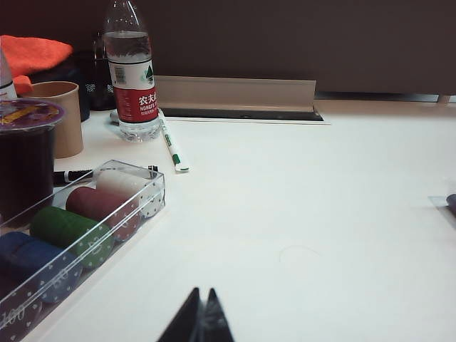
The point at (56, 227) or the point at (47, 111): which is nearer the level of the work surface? The point at (56, 227) is lower.
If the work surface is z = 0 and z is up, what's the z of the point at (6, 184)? It's 5.6 cm up.
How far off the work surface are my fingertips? I'd estimate 14.5 cm.
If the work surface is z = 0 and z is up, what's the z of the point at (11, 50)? It's 12.2 cm up.
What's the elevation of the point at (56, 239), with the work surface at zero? Its height is 3.2 cm.
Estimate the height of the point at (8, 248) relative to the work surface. It's 4.0 cm up.
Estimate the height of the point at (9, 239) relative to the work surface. Its height is 4.0 cm.
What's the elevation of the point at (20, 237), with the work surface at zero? It's 3.8 cm up.
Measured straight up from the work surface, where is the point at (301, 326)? Its height is 0.0 cm.
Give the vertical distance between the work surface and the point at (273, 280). It's 0.0 cm up.
